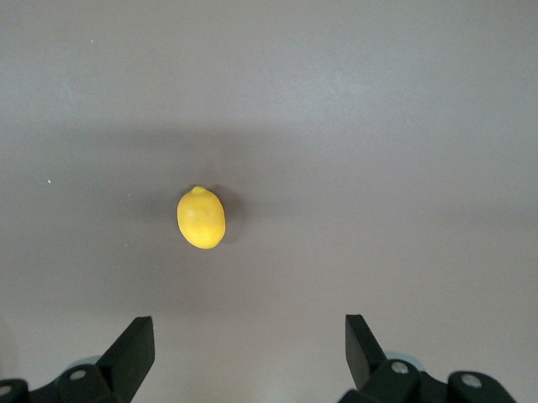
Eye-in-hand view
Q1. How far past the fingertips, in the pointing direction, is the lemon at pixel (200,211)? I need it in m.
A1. 0.281 m

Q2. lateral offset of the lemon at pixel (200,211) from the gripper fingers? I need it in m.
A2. left by 0.082 m

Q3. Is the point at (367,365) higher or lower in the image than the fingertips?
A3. lower

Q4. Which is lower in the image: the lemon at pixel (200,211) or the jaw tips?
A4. the jaw tips

